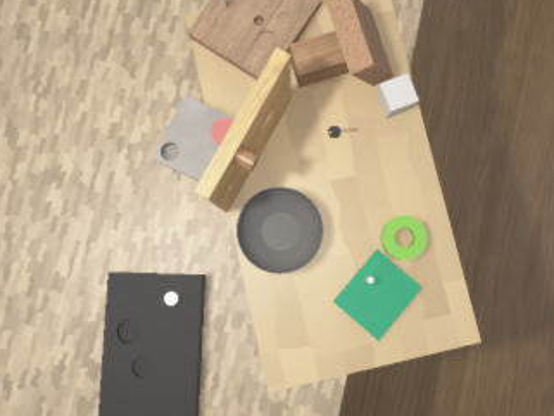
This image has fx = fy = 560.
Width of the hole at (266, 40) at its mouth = 34 mm
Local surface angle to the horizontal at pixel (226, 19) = 0 deg
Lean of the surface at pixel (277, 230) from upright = 90 deg
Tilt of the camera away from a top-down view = 6 deg
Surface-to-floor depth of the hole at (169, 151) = 20 mm
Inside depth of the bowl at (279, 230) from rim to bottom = 40 mm
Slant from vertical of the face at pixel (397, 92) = 90 deg
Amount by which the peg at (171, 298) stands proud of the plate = 11 mm
